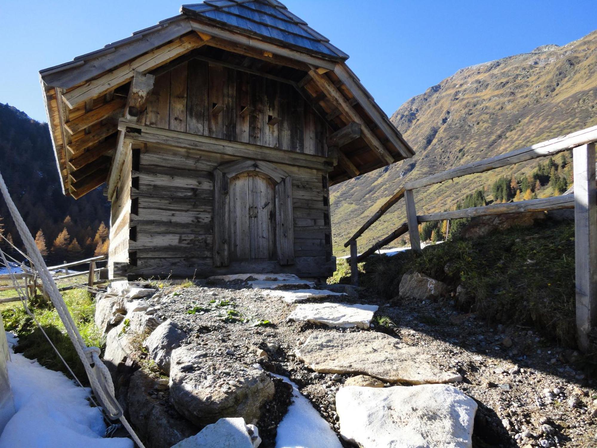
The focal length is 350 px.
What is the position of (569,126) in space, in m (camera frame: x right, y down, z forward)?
(48.94, -17.66, 62.56)

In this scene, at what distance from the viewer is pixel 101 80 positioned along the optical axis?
5207 millimetres

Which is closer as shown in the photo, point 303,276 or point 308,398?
point 308,398

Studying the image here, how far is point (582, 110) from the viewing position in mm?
68875

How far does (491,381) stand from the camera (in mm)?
2561

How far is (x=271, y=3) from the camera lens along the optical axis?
276 inches

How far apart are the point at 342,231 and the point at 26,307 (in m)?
59.2

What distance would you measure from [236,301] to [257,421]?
2.40 meters

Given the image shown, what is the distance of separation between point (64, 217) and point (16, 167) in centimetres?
1769

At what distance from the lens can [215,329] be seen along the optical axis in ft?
10.4

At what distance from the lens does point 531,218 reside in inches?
195

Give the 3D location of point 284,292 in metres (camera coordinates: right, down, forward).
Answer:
(-0.19, 0.93, 4.73)

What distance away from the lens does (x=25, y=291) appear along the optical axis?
8.98 meters

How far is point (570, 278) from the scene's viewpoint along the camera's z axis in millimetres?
3258

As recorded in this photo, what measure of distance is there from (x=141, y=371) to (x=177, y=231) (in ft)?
13.4

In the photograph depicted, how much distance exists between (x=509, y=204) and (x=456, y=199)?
53.5 m

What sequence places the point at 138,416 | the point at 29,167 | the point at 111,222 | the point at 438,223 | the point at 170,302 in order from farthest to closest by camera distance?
1. the point at 29,167
2. the point at 438,223
3. the point at 111,222
4. the point at 170,302
5. the point at 138,416

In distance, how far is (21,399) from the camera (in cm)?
224

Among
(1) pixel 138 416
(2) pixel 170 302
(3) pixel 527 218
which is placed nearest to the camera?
(1) pixel 138 416

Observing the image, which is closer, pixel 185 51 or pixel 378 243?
pixel 185 51

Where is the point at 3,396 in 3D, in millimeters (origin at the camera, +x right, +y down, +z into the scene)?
(-1716, 1002, 2014)

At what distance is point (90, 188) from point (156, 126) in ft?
20.1

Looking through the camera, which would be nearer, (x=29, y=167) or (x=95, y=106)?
(x=95, y=106)
